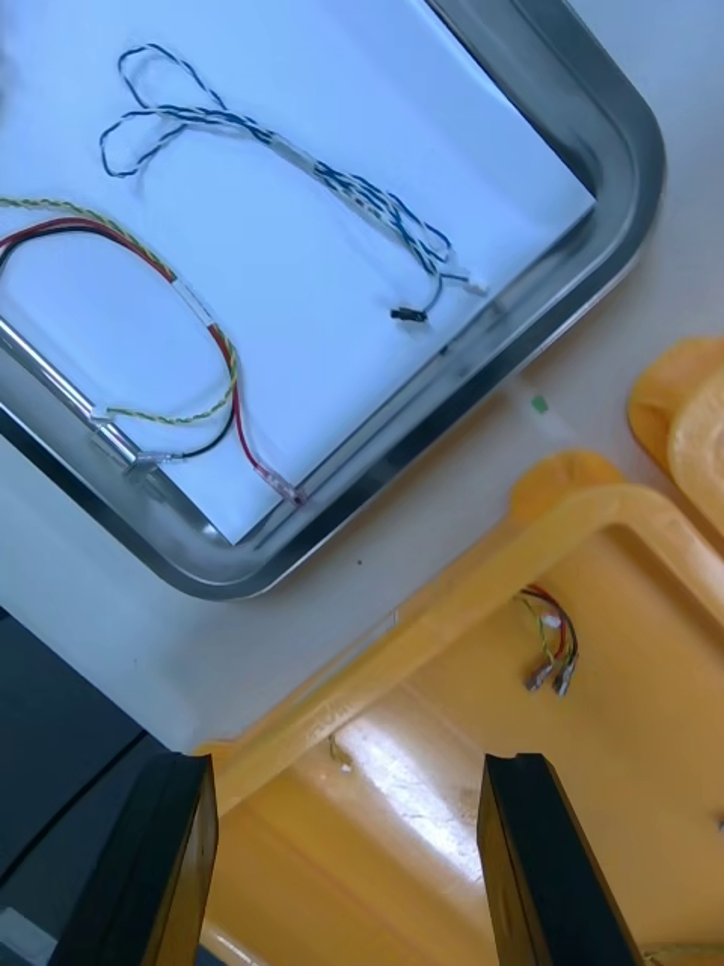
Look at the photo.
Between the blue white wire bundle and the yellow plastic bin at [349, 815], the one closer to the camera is the blue white wire bundle.
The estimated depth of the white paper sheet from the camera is 24.7 cm.
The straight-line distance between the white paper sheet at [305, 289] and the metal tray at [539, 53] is 11.4 cm.
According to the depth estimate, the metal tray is 19.0 cm from the camera.
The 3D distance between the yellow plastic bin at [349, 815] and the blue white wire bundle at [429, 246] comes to 30.6 cm.
